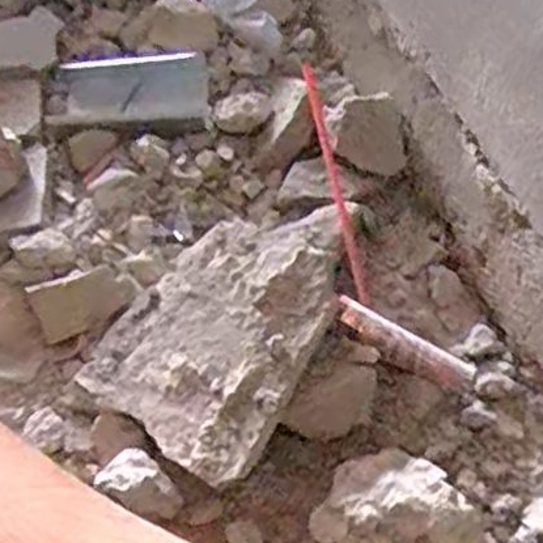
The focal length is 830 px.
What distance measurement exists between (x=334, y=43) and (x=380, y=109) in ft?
0.41

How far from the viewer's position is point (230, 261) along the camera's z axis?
25.74 inches

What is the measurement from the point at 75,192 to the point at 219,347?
228 mm

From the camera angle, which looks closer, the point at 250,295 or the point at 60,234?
the point at 250,295

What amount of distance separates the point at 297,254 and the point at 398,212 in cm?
12.4

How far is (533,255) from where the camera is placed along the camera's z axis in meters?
0.58

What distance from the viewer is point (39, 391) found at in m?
0.67

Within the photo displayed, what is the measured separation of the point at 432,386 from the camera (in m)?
0.65

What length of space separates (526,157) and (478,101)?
60 millimetres

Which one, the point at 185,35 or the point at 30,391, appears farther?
the point at 185,35

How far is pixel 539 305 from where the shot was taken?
60.2 centimetres

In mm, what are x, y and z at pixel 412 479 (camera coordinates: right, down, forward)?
(98, 144, 580)

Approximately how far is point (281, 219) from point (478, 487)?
272 mm

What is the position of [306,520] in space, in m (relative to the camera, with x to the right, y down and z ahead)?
(0.025, 0.175, 0.596)

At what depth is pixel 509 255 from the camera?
61.9cm

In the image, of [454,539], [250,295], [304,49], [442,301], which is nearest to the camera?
[454,539]

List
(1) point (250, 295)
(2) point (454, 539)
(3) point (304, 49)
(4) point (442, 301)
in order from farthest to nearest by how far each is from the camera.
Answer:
(3) point (304, 49), (4) point (442, 301), (1) point (250, 295), (2) point (454, 539)

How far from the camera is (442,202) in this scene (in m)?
0.70

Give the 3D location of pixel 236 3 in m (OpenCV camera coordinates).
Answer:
(-0.035, -0.266, 0.816)

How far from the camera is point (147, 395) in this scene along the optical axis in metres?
0.62

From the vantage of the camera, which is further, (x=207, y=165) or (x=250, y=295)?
(x=207, y=165)

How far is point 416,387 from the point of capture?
0.64 metres

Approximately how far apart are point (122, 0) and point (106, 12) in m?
0.02
